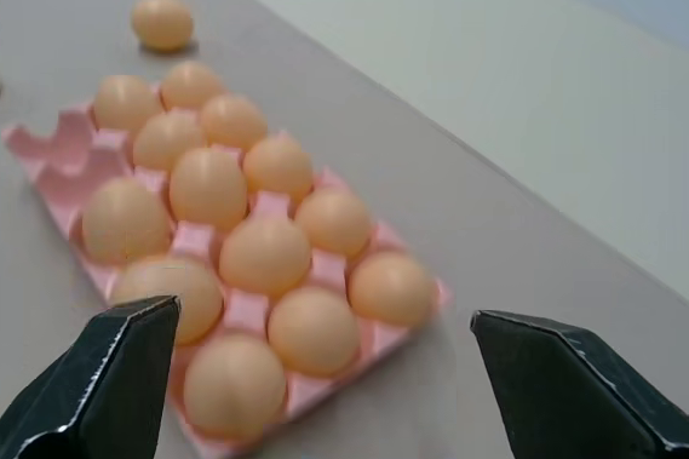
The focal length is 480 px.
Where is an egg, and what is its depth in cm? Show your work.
Position in the image: (235, 376)
Endpoints: (234, 334), (234, 439)
Apparent span = 439 − 334 = 105 px
Physical span ≈ 4.0 cm
Depth = focal length × physical span / apparent span = 480 × 4.0 / 105 = 18.3 cm
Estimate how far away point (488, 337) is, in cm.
9.6
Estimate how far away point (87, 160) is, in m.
0.27
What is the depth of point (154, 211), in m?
0.23
